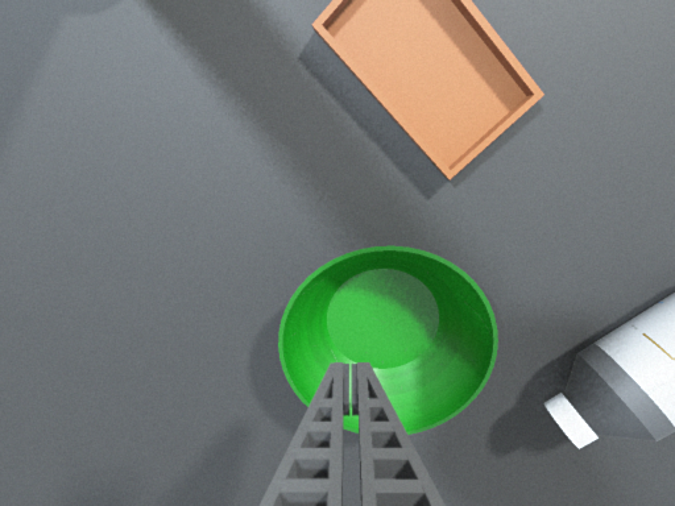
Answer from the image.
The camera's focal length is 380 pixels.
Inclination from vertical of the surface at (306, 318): 37 deg
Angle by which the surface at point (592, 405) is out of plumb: 32 deg
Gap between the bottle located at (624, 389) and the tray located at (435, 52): 0.139 metres
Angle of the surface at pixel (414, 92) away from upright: 90 deg
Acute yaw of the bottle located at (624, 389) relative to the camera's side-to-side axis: 42 deg
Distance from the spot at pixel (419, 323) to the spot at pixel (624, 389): 0.115 metres
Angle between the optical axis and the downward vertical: 18 deg
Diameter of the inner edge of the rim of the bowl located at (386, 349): 0.119 metres
